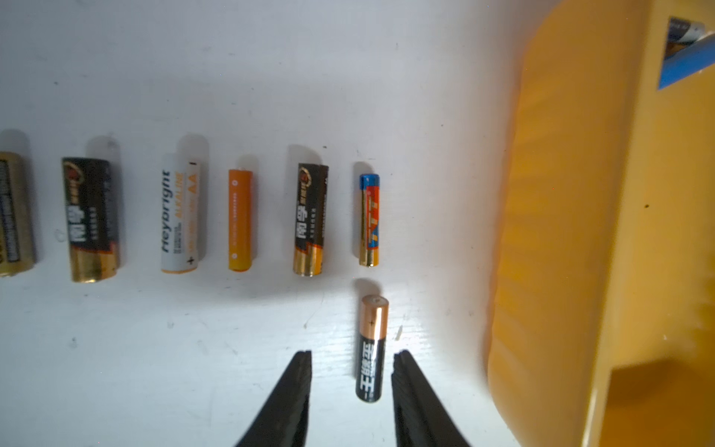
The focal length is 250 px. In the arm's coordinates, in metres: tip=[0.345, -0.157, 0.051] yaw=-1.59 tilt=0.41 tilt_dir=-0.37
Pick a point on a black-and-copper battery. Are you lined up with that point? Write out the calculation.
Black-and-copper battery: pixel (371, 347)
Where the gripper would land: (344, 314)
Error right in the picture ~ 0.012 m
Error up in the picture ~ -0.012 m
Picture right, in the arm's axes = (cos(yaw), sin(yaw)) = (cos(-1.59), sin(-1.59)) = (-0.019, -1.000)
Picture up, in the arm's axes = (-sin(yaw), cos(yaw)) = (1.000, -0.019)
Move = error right * picture right + error up * picture up = 0.012 * (-0.019, -1.000) + (-0.012) * (1.000, -0.019) = (-0.012, -0.012) m
Goal = tip + move = (0.345, -0.157) + (-0.012, -0.012) = (0.333, -0.169) m
Distance to move = sqrt((-0.012)**2 + (-0.012)**2) = 0.017 m
Lined up (within 0.02 m)? 0.017 < 0.02, so yes
